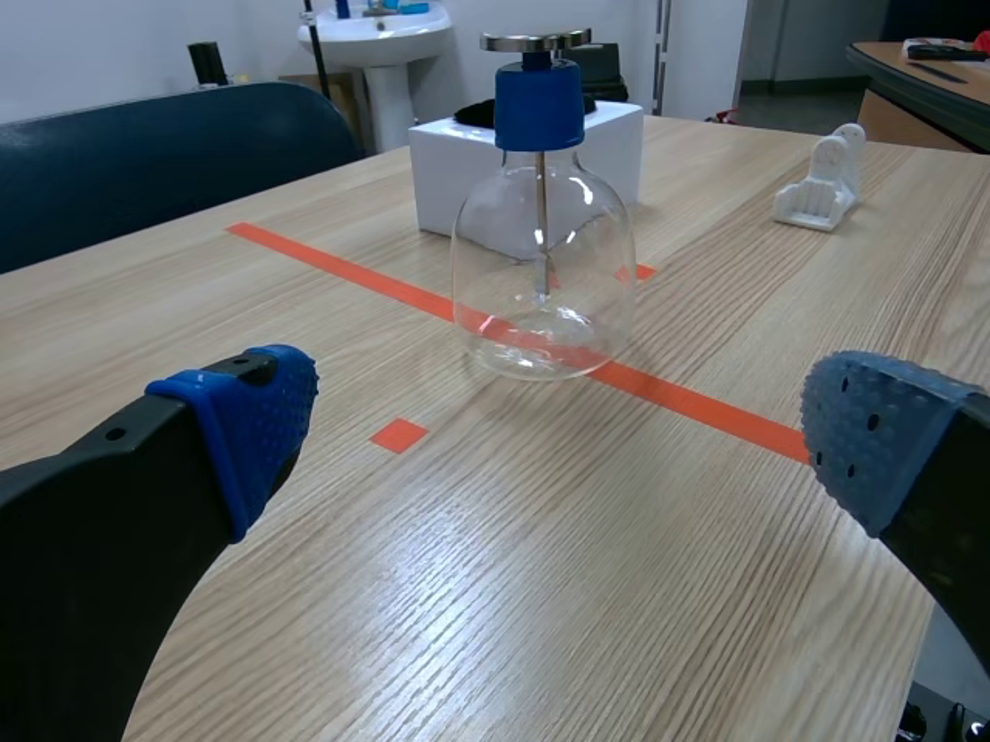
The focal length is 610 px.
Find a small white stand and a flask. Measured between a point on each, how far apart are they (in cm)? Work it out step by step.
Small white stand: pixel (826, 183), depth ≈ 45.3 cm
Flask: pixel (542, 255), depth ≈ 27.4 cm
Offset across the image ≈ 24.5 cm
Depth offset = 45.3 - 27.4 = 17.9 cm
Distance = √(offset across the image² + depth offset²) = √(24.5² + 17.9²) = 30.3 cm
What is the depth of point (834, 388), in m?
0.10
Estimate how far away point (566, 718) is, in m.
0.17
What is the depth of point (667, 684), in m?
0.18
